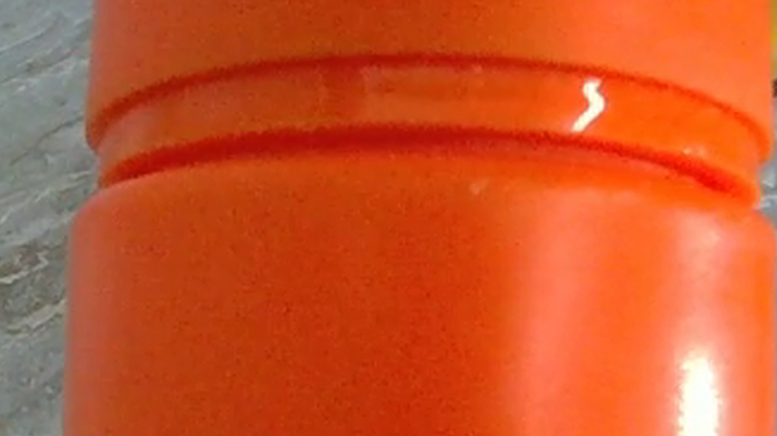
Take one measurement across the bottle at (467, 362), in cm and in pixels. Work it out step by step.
Real size: about 4.7 cm
Opposite edges: (67, 356), (772, 368)
Size in pixels = sqrt((772 - 67)^2 + (368 - 356)^2) = 705 px
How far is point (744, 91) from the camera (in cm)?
5.9
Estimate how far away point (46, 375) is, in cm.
35.5
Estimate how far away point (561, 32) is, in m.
0.053
